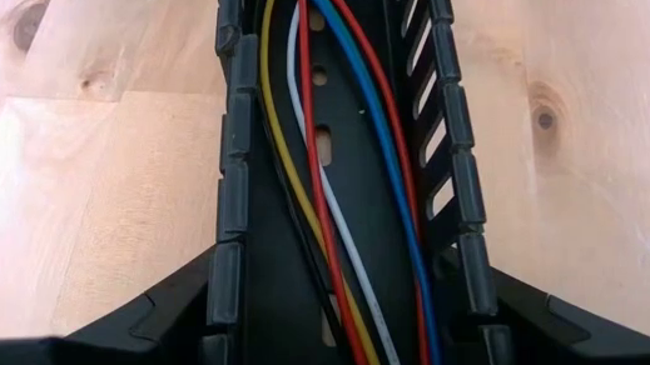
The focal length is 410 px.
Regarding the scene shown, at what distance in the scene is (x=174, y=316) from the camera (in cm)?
6.3

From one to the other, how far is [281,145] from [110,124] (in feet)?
0.228

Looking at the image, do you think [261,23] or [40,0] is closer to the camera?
[261,23]

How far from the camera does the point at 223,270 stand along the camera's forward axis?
0.066 metres

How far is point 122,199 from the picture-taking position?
0.123 meters

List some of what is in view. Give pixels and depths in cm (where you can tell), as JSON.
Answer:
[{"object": "black duct", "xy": [366, 195], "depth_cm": 10.3}, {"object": "cables", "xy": [345, 234]}]

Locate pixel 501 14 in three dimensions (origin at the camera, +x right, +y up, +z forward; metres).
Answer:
(0.059, 0.056, 0.141)

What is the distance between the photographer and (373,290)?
9.5 cm

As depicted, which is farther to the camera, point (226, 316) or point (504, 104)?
point (504, 104)

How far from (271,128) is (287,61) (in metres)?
0.021

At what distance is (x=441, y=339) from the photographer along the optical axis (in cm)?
8.7

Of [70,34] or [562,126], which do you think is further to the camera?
[70,34]

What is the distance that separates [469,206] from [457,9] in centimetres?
9.6

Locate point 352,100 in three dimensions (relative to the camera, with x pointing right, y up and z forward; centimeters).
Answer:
(0.7, 2.2, 11.3)

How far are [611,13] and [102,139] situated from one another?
0.568ft

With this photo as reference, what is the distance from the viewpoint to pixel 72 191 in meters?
0.125

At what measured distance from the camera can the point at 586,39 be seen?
0.445ft

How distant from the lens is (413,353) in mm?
91
